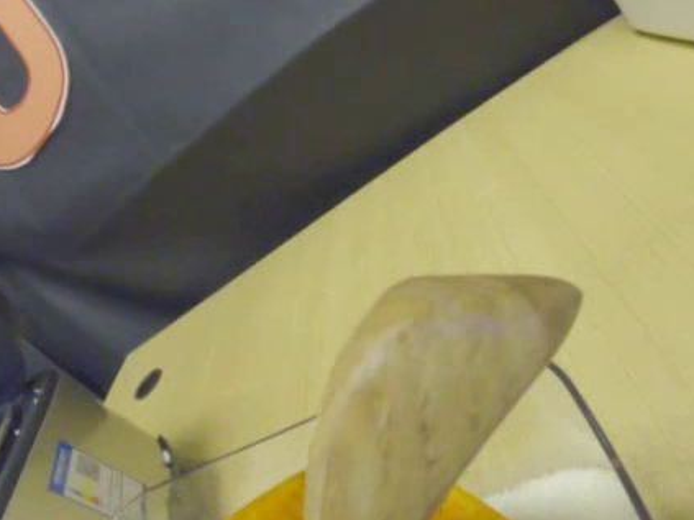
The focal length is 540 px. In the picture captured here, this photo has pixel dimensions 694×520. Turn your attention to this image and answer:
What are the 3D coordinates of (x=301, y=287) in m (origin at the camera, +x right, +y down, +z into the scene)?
(-0.048, 0.032, 0.572)

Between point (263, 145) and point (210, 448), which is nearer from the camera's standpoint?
point (210, 448)

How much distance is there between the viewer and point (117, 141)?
0.637 meters

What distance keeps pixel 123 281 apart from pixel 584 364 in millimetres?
704

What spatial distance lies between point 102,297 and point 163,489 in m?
0.572

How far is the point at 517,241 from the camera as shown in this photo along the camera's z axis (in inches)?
14.92

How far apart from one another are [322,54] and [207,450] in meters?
0.471

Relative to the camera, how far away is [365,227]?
572 mm

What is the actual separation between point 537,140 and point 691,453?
13.88 inches

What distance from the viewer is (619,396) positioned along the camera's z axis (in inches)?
9.10

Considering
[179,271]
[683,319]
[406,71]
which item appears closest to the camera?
[683,319]

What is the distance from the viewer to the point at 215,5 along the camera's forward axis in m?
0.523

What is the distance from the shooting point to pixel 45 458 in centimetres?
25.2

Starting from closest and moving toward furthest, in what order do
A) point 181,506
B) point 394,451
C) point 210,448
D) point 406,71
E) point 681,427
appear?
point 394,451
point 681,427
point 181,506
point 210,448
point 406,71

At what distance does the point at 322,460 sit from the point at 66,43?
686 millimetres

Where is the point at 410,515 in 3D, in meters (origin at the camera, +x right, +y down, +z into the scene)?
(0.011, 0.049, 0.081)

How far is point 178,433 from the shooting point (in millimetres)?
520

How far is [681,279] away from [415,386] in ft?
0.793

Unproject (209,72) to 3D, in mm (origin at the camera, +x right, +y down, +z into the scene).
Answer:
(-158, -244, 573)

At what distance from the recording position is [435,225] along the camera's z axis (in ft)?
1.558

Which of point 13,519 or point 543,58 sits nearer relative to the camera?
point 13,519

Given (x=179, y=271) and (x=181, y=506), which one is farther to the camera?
(x=179, y=271)

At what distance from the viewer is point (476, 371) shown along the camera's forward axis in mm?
79
